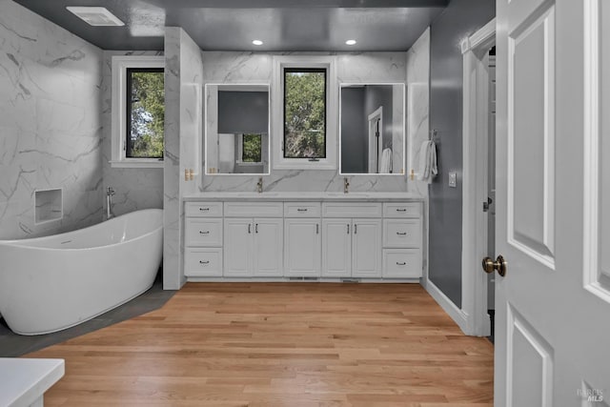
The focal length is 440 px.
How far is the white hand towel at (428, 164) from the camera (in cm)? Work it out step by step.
Endpoints: (428, 139), (428, 183)
True size ≈ 37.1 cm
Size in pixels = 183 - 139 = 44 px
Depth = focal length × true size / size in pixels = 440 × 37.1 / 44 = 371.0 cm
